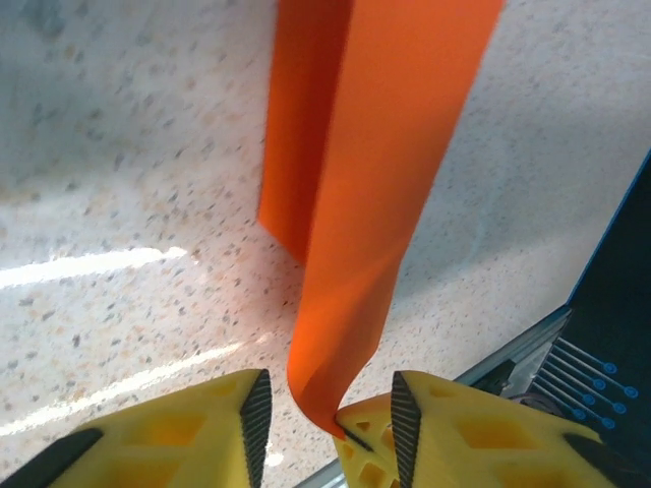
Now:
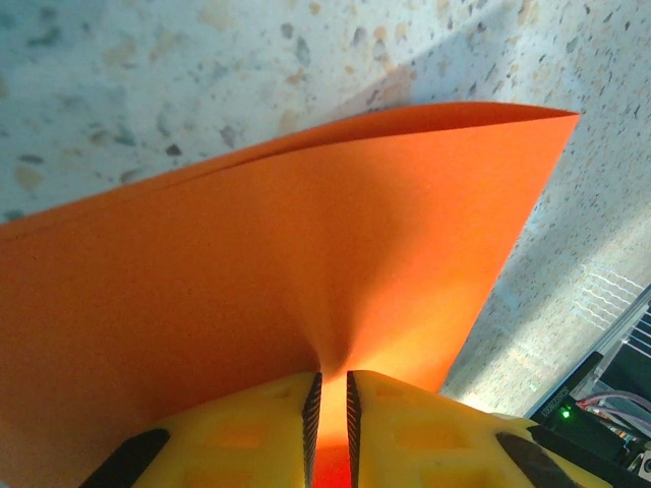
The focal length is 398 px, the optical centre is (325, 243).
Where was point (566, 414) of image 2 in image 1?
hidden
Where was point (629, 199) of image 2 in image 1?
[534, 170]
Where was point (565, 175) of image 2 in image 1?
[498, 100]
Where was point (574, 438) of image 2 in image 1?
hidden
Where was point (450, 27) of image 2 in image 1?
out of view
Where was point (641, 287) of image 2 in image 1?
[544, 305]
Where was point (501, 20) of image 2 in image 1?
out of view
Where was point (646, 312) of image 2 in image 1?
[549, 353]
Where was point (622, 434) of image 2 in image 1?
hidden
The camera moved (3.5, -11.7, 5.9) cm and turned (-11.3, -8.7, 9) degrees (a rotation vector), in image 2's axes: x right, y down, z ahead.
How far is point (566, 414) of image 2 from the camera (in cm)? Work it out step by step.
Same point in image 1: hidden, so can't triangulate
Depth by eye ≈ 40.2 cm
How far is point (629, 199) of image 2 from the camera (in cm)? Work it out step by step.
Same point in image 1: (534, 170)
Lens distortion: small
Corrected for the turn = (534, 170) rotated by (11.3, 8.7, -9) degrees = (614, 29)
Parallax in y = 29 - 199 = -170 px
Pixels from centre = 29 - 243 = -214 px
Depth = (focal length · move down - pixels from centre · move ahead) / parallax = (398 · (-11.7) - (-214) · 5.9) / (-170) = (-4656.6 - (-1262.6)) / (-170) = -3394 / (-170) = 20.0 cm
